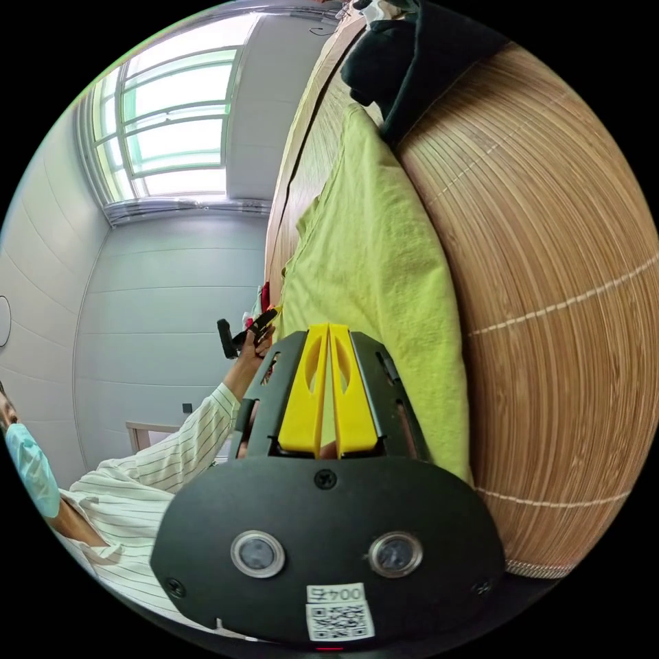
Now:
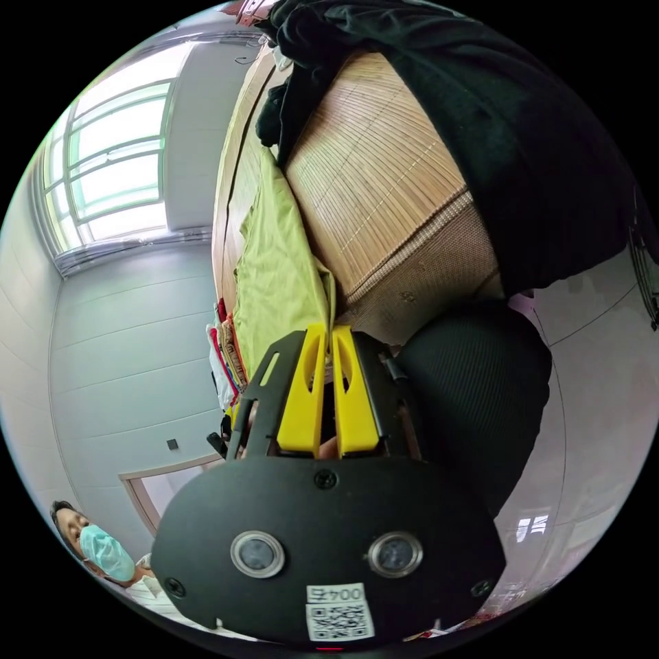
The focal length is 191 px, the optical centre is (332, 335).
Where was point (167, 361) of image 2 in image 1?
[203, 328]
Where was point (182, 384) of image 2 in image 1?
[214, 353]
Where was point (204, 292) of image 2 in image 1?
[256, 267]
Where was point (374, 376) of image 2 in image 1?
on the gripper
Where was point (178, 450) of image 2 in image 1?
[195, 415]
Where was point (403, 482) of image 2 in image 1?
on the gripper
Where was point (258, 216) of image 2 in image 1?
[325, 216]
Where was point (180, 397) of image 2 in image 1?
[209, 365]
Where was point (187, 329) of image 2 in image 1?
[230, 300]
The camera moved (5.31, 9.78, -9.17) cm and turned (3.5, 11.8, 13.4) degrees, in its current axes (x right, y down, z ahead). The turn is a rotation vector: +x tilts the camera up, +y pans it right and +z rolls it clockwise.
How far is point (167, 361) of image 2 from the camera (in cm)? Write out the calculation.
Match in image 1: (203, 328)
Lens distortion: too large to triangulate
Estimated depth ≈ 139.9 cm
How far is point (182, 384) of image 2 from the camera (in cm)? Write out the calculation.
Match in image 1: (214, 353)
Lens distortion: too large to triangulate
Estimated depth ≈ 141.6 cm
